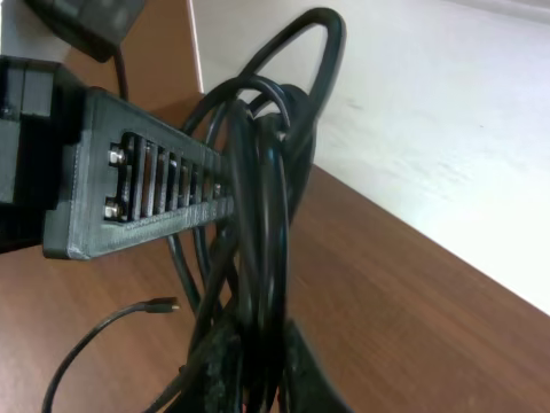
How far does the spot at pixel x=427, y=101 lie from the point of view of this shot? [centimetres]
About 54.4cm

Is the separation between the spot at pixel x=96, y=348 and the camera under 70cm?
Yes

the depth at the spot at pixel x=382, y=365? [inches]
About 19.4in

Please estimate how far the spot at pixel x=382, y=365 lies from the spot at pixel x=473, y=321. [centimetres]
About 16.0cm

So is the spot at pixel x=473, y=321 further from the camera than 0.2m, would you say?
Yes

